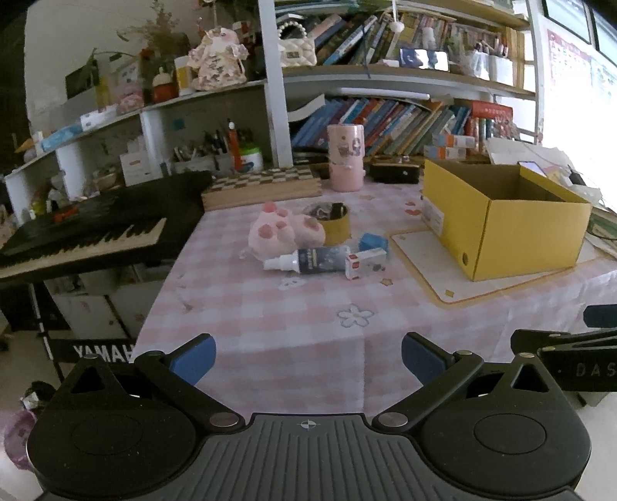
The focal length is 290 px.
At what distance from the camera does the surface at (464,264) appear? In cm, please. No need to be exact. Just the number. Answer: 37
What's the spatial distance between the surface at (427,335) and the surface at (332,185)? In cm, please. No need to be exact. Just the number. Answer: 50
Please tell me the depth of the surface at (105,197) as seen from the camera. In cm, please. No need to be exact. Just the number. Answer: 74
What is the depth value of the surface at (427,335)? In cm, please. No need to be exact. Just the number. Answer: 31
Which is farther away in this picture, the surface at (224,166) or the surface at (332,185)? Answer: surface at (224,166)
If you measured straight from the surface at (224,166) to the surface at (105,197) with a ruler, what would you get? In cm, please. No need to be exact. Just the number. Answer: 42
What's the depth of the surface at (317,343) in this frame? In cm, please. No need to be exact. Just the number. Answer: 30
depth from camera for the surface at (227,380)
In cm, please. No need to be exact. Just the number. Answer: 31
